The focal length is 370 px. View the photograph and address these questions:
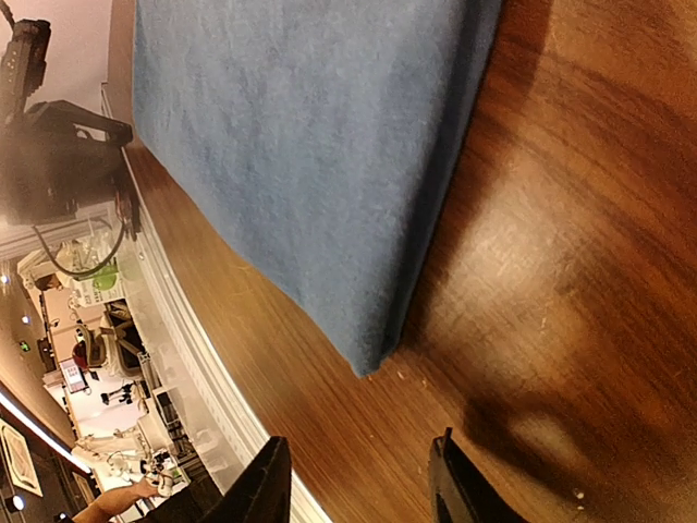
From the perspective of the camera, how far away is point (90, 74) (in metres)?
0.445

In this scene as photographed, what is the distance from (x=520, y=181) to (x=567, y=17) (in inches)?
1.35

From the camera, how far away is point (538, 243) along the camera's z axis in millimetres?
68

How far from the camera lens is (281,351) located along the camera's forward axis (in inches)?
6.73

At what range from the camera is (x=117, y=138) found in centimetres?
26.3

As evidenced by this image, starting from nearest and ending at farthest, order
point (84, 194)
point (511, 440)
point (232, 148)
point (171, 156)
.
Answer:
point (511, 440)
point (232, 148)
point (171, 156)
point (84, 194)

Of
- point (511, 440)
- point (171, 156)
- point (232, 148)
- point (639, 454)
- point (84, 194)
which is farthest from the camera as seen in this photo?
point (84, 194)

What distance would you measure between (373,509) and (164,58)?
25.9 centimetres

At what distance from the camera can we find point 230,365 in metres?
0.246

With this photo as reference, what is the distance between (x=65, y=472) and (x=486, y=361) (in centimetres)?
601.2

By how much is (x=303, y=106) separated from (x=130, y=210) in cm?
37.4

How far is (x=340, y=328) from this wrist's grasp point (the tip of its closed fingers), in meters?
0.039

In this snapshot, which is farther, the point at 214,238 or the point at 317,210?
the point at 214,238

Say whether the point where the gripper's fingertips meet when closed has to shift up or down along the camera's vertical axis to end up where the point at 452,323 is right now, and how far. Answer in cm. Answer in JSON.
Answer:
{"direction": "up", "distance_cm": 3.8}

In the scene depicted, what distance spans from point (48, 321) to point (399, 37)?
4266mm

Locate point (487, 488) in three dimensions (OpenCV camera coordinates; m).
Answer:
(0.028, 0.047, 0.063)

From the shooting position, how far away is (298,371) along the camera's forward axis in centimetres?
16.3

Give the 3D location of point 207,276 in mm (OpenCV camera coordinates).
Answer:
(-95, 11, 226)

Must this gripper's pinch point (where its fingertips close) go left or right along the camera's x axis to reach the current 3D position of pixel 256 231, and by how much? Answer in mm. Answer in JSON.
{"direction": "left", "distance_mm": 37}

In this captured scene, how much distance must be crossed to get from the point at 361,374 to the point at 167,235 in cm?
24.2

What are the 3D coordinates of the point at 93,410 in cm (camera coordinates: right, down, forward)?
(-256.0, 148.1, 279.3)

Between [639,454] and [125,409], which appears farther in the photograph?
[125,409]

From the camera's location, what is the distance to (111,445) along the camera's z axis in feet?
2.584

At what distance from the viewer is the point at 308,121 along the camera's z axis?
9.5cm

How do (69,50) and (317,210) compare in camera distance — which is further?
(69,50)

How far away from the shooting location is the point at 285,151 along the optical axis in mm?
107

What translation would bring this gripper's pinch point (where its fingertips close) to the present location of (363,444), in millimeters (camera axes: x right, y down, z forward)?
(2, 22, 49)
